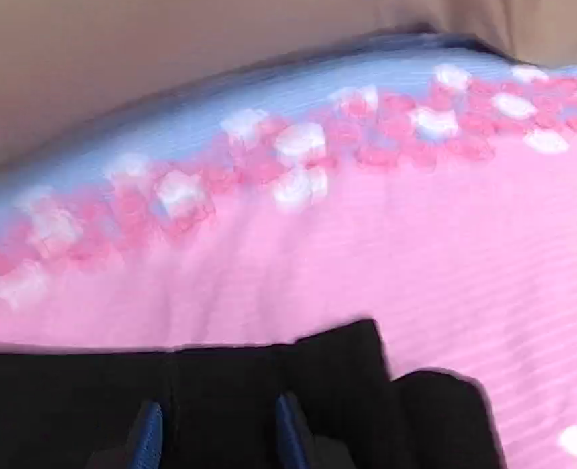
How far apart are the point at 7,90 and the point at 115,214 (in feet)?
0.522

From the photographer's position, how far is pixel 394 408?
0.122 meters

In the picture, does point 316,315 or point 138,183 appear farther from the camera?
point 138,183

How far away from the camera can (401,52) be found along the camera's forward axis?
1.298ft

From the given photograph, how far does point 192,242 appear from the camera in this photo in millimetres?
231

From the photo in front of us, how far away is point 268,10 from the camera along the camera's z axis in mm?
312

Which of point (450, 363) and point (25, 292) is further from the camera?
point (25, 292)

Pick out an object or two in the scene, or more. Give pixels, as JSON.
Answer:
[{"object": "black pants", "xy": [9, 449]}]

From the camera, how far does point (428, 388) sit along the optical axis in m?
0.130

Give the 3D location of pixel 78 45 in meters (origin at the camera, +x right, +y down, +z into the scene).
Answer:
(-0.156, -0.159, 0.275)

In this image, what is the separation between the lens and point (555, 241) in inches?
7.30

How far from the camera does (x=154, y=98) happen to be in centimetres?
36.2

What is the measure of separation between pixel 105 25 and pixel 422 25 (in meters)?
0.298

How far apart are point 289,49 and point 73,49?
0.622 feet

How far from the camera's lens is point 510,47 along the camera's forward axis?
0.346 meters

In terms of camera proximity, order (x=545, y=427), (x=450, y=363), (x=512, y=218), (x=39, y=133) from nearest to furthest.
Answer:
(x=545, y=427) → (x=450, y=363) → (x=512, y=218) → (x=39, y=133)

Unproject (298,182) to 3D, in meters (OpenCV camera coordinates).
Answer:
(0.007, -0.033, 0.258)

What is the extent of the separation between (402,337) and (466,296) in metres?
0.038
